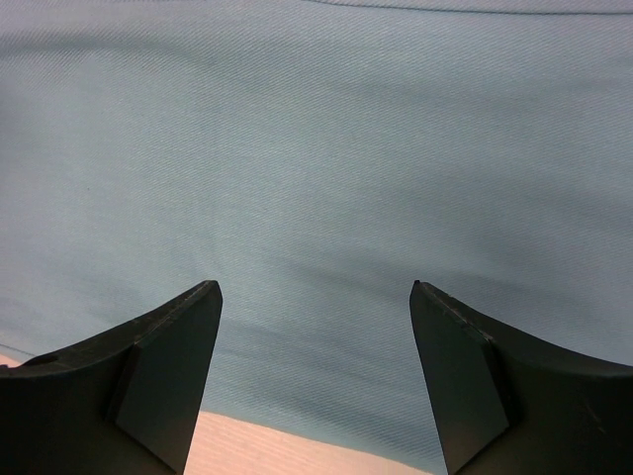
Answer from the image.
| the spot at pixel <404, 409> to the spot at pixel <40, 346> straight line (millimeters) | 254 |
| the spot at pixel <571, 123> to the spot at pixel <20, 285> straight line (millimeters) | 346 |
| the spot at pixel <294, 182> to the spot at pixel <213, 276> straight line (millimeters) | 75 |
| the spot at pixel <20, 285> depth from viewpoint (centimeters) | 26.7 |
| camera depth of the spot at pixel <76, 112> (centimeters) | 23.6 |
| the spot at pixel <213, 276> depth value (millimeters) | 233 |
